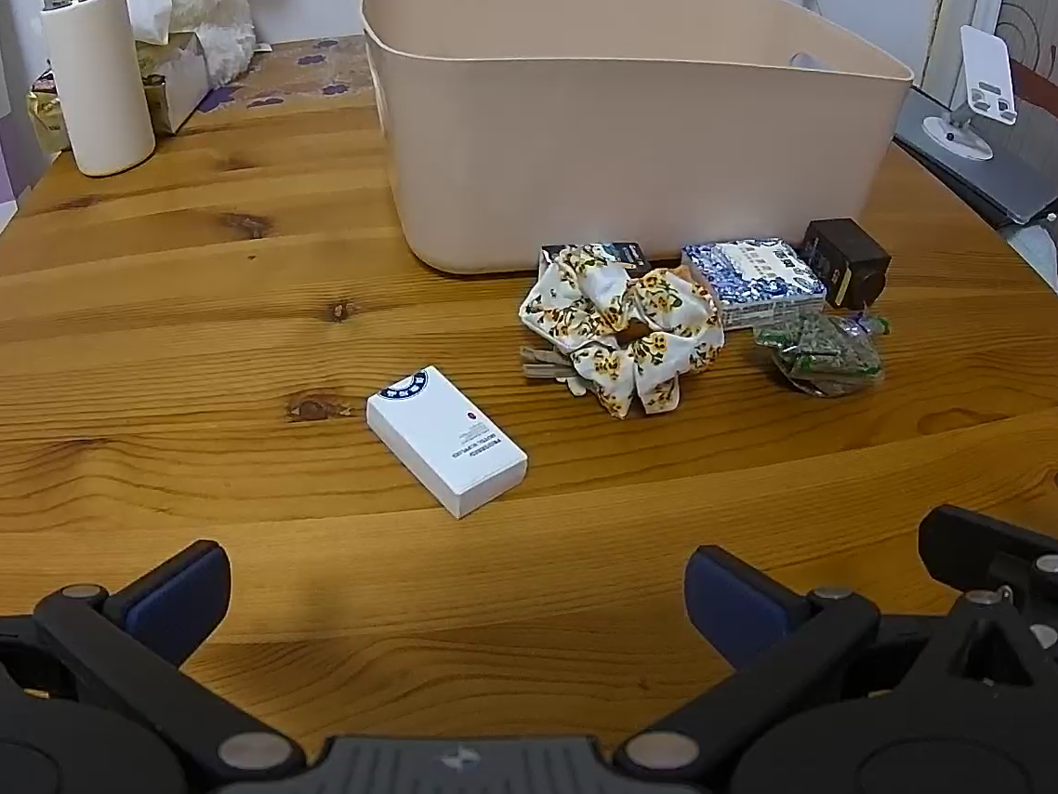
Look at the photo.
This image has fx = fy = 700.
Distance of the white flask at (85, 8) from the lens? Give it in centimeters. ~36.2 cm
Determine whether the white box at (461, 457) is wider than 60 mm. no
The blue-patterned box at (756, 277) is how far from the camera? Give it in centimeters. ~31.1 cm
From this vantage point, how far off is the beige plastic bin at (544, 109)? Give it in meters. ~0.270 m
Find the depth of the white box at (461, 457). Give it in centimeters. ~24.2 cm
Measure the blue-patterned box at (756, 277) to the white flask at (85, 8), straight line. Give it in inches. ~17.4 in
